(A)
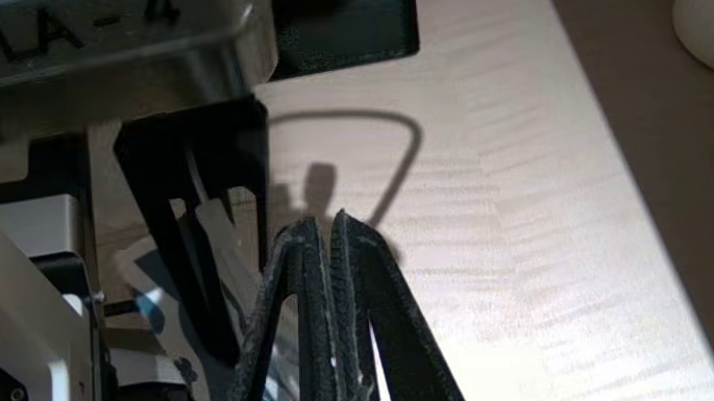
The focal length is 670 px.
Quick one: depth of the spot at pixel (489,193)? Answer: 39.2 cm
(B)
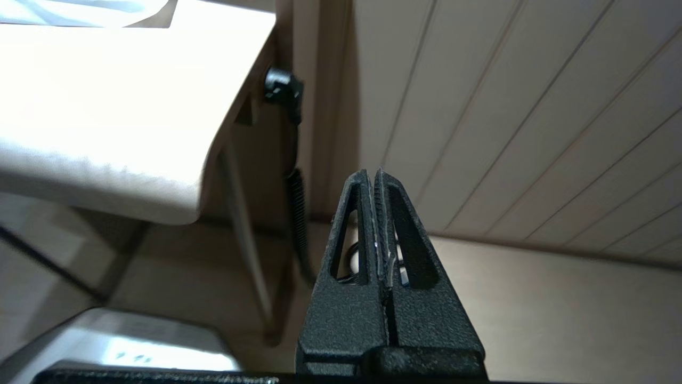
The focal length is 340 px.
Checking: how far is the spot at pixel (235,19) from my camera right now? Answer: 36.4 cm
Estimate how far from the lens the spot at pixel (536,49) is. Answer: 54.7 cm
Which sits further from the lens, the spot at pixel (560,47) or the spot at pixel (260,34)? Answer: The spot at pixel (560,47)
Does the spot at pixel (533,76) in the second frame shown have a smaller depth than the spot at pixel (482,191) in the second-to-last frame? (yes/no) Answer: No
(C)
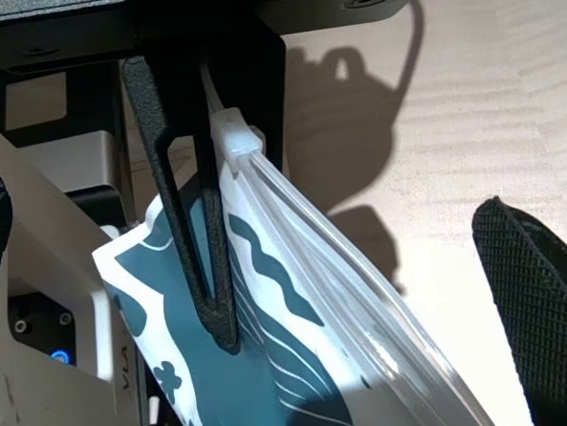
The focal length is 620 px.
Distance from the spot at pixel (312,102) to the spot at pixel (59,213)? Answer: 16.4 cm
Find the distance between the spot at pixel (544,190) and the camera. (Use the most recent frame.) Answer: 33.0 cm
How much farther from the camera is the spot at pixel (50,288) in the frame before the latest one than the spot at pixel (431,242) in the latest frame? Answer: 61.0 cm
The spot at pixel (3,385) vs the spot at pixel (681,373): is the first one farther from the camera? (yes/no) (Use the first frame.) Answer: Yes
